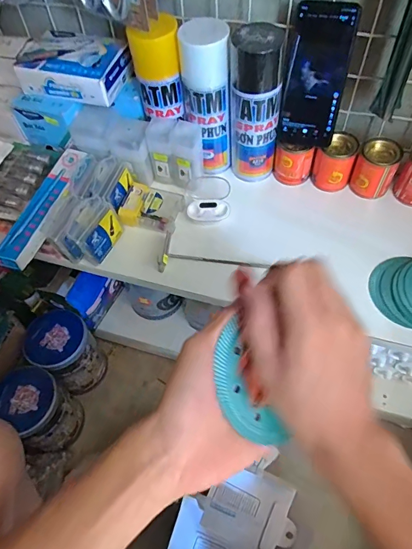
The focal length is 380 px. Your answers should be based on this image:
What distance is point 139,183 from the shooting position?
579mm

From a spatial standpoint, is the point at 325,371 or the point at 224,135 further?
the point at 224,135

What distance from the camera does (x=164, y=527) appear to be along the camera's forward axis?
0.640 meters

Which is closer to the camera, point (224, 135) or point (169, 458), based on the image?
point (169, 458)

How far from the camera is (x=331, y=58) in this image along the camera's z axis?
1.568ft

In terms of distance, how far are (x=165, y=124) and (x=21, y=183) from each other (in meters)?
0.221

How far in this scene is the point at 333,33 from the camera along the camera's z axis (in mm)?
465

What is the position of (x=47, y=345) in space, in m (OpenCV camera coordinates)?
(-0.287, 0.128, 0.696)

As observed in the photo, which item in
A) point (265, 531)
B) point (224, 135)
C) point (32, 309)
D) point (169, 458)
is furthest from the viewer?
point (32, 309)

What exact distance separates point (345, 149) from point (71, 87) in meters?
0.395

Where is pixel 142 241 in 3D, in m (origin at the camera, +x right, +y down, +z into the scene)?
(-0.092, -0.047, 0.558)

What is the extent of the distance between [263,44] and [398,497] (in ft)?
1.472

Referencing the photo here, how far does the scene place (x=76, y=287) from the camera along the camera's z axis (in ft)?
2.307

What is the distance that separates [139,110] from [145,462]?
0.498 meters

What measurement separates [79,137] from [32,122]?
0.089 metres

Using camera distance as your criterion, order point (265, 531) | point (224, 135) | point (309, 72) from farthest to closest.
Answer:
point (265, 531) > point (224, 135) > point (309, 72)

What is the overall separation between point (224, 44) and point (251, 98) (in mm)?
69

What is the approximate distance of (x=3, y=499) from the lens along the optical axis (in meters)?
0.285

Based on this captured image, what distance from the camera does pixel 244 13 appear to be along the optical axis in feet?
1.685

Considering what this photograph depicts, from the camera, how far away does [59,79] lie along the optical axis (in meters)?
0.531

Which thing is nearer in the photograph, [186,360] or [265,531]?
[186,360]

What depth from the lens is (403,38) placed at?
1.385 ft

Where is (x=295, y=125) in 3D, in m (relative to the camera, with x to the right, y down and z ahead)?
(0.123, -0.205, 0.529)
